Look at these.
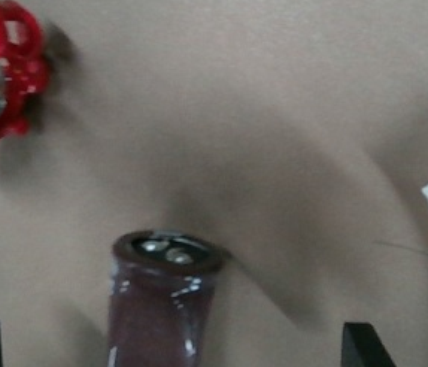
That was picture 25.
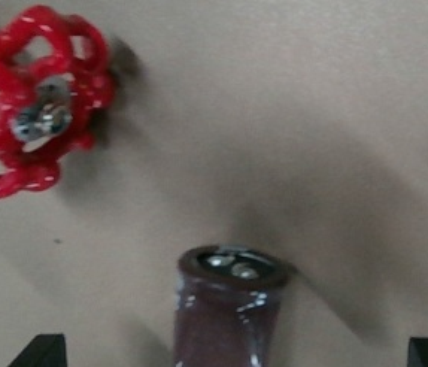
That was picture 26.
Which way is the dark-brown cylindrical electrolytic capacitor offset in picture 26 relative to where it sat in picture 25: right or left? Right.
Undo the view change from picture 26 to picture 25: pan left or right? Left.
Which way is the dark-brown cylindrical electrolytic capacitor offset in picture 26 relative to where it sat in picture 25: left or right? Right.
